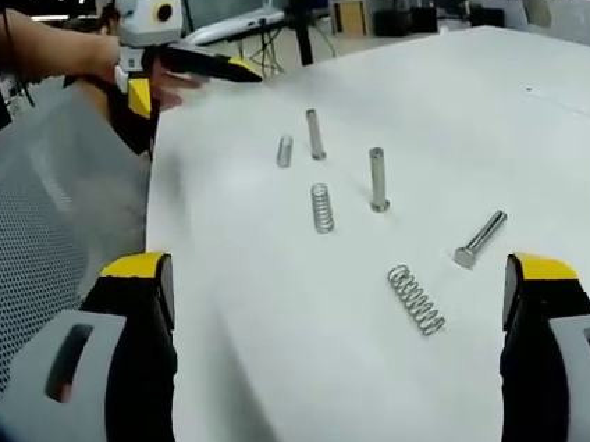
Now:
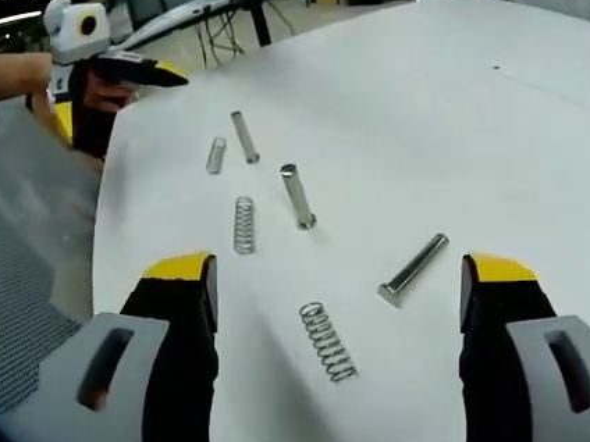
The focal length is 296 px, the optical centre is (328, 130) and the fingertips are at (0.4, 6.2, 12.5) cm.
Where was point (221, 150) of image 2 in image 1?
[289, 148]
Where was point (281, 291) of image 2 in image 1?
[363, 261]
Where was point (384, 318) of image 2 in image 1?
[459, 279]
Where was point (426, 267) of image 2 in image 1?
[490, 237]
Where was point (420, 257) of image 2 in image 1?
[487, 228]
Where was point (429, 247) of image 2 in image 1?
[493, 220]
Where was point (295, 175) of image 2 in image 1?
[381, 159]
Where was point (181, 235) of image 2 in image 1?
[255, 219]
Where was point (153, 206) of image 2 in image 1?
[224, 193]
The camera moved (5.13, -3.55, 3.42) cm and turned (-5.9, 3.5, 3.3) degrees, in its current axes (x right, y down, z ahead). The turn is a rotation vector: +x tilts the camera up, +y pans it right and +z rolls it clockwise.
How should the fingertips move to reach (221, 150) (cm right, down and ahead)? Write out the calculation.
Match in image 1: (289, 148)
Lens distortion: too large to triangulate
Depth ~ 33.0 cm
Right of the camera ~ -12.5 cm
Down from the camera ~ 2.4 cm
From the fingertips = (right, down, depth) - fingertips = (-12.5, 2.4, 33.0) - (0.4, 6.2, 12.5) = (-12.9, -3.8, 20.5) cm
Would closing now pinch that exact spot? no
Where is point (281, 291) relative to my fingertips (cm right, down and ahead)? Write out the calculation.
Match in image 1: (363, 261)
Lens distortion: too large to triangulate
Depth ~ 17.9 cm
Right of the camera ~ -3.2 cm
Down from the camera ~ 11.0 cm
From the fingertips = (right, down, depth) - fingertips = (-3.2, 11.0, 17.9) - (0.4, 6.2, 12.5) = (-3.6, 4.8, 5.4) cm
Would closing now pinch that exact spot? no
